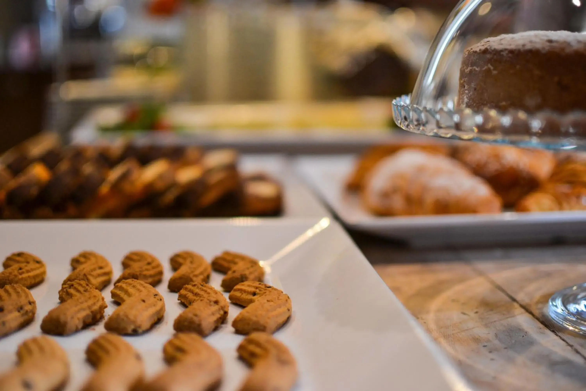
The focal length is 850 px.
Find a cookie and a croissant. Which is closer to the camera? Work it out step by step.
Cookie: at (74, 309), depth ≈ 52.4 cm
Croissant: at (426, 187), depth ≈ 74.9 cm
Comparison: 52.4 < 74.9
Closer to the camera: cookie
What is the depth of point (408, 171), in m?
0.78
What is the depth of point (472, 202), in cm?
72.4
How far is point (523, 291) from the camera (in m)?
0.60
